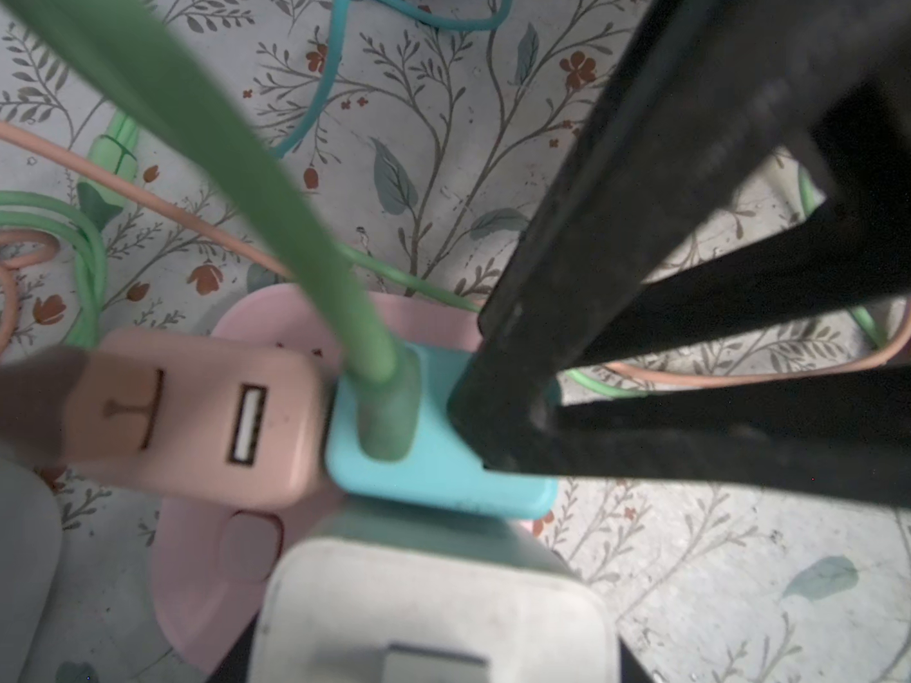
If this photo were rotated 180 degrees, which side would the floral cloth near <788, 604> be on, left or right?
[A] left [B] right
[A] left
If the left and right halves of the photo were swapped, would the part of the floral cloth near <788, 604> end up in the right half?
[A] yes [B] no
[B] no
